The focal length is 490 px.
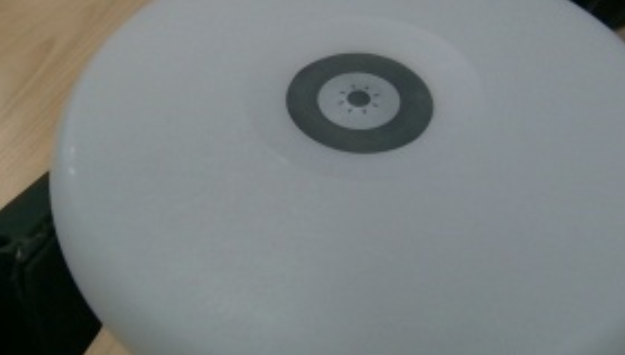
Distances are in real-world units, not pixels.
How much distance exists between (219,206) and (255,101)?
18mm

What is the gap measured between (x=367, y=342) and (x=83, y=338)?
0.05 meters

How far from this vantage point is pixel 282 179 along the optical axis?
60 millimetres

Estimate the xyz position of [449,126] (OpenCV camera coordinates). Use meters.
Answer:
(0.018, -0.007, 0.066)

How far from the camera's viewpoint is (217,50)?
0.07 metres

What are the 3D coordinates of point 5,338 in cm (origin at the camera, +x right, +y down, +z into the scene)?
(-4.5, 2.4, 7.0)

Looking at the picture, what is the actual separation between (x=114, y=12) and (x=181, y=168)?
0.856ft

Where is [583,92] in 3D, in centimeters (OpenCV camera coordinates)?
(3.8, -1.2, 6.9)

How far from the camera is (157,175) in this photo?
0.200ft

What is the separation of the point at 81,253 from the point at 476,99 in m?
0.06

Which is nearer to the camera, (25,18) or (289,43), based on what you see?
(289,43)

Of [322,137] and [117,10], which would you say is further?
[117,10]

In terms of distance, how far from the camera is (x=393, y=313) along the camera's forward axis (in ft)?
0.17

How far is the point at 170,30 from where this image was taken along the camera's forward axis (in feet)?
0.25

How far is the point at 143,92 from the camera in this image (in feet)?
0.23

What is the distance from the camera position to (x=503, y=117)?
67mm

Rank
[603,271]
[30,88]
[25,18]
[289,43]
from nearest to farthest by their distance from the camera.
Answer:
[603,271], [289,43], [30,88], [25,18]

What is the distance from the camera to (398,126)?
66mm

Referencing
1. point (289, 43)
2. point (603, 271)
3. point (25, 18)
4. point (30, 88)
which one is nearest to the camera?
point (603, 271)

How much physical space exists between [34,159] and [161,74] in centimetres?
17.5

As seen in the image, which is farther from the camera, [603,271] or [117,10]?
[117,10]

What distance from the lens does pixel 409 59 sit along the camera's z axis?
73 mm

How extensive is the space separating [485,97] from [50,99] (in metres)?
0.23
